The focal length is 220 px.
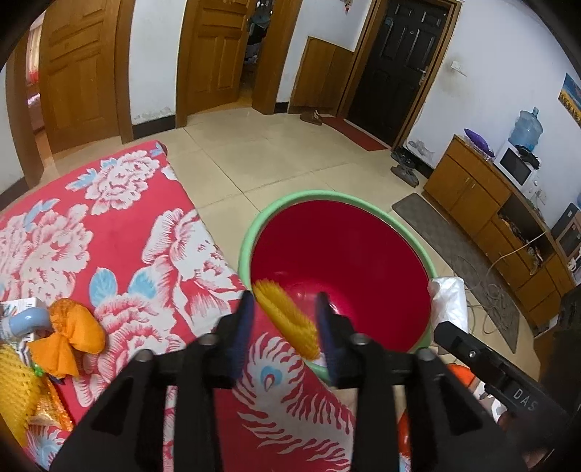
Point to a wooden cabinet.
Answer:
[490,211]

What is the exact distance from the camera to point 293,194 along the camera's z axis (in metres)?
0.29

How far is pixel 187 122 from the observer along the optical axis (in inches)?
61.41

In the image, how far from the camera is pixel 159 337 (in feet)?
0.43

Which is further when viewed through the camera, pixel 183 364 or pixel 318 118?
pixel 318 118

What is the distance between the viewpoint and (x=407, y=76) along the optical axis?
1.64m

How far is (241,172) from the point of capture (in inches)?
48.05

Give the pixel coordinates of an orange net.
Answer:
[73, 334]

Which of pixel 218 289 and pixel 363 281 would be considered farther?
pixel 363 281

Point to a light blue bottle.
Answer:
(25, 320)

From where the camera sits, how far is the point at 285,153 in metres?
1.47

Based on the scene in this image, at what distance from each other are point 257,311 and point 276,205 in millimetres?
142

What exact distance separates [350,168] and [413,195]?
1.812 ft

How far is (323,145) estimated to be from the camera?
1.71 m

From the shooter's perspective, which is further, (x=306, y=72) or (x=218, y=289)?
(x=306, y=72)

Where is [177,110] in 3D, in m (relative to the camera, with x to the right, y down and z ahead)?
(-0.858, -1.003, 1.365)

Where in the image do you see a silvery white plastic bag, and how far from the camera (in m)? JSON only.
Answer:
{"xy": [449, 301], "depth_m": 0.148}

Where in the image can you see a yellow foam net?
[287,323]

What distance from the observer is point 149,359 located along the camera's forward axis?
63mm

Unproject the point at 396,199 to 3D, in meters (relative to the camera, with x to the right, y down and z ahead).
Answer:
(0.760, -0.287, 1.422)

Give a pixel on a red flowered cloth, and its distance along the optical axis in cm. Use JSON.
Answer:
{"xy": [120, 225], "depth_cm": 18.4}

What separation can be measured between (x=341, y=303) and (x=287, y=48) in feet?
6.93

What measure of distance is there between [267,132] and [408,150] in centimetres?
146.8
